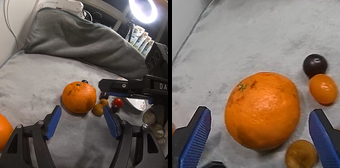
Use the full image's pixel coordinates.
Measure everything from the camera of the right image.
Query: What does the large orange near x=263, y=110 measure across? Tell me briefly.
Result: Looks like 0.064 m.
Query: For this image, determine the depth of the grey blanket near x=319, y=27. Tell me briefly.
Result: It's about 0.213 m away.
